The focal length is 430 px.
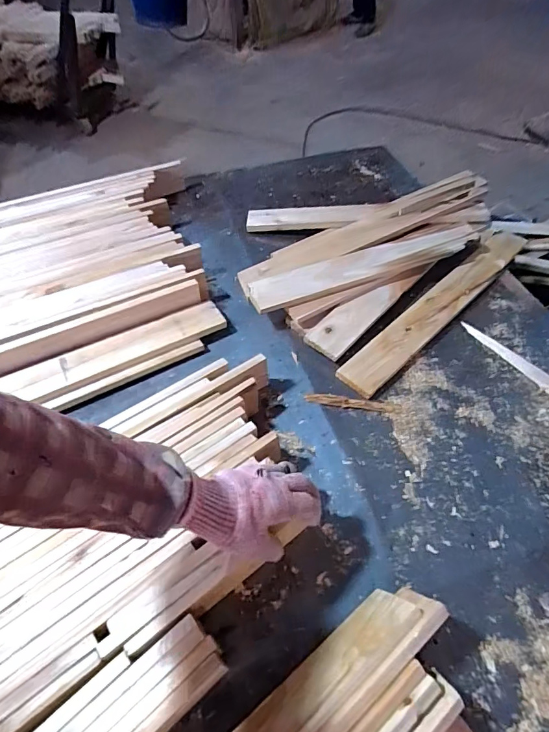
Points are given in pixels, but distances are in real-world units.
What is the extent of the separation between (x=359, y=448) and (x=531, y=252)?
901 millimetres

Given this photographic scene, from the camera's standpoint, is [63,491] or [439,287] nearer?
[63,491]

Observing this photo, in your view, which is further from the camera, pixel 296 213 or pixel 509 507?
pixel 296 213

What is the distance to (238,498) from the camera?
42.5 centimetres

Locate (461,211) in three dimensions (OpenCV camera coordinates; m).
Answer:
(0.376, -0.312, 0.861)

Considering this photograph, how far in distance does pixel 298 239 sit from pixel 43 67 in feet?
7.371

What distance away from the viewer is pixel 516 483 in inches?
23.28

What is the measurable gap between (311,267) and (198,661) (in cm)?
60.9

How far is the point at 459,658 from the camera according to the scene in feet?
1.552

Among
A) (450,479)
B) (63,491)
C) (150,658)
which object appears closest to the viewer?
(63,491)

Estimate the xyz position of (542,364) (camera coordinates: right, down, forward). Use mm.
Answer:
(448, -3, 712)

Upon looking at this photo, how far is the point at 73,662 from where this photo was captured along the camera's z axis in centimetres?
41.3

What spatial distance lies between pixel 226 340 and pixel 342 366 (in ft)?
0.672

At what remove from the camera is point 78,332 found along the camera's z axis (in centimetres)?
69.0

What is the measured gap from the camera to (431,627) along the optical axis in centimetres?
43.6

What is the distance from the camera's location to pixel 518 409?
66.3 centimetres

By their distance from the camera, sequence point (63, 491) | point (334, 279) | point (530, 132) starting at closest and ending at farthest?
point (63, 491) → point (334, 279) → point (530, 132)

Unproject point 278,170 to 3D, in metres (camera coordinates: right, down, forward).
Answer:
(0.009, -0.481, 1.053)

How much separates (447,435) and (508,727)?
33.6 cm

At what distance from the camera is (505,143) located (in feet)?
7.043

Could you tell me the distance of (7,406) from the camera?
28.8cm

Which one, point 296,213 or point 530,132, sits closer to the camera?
point 296,213

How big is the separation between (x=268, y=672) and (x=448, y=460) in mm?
358
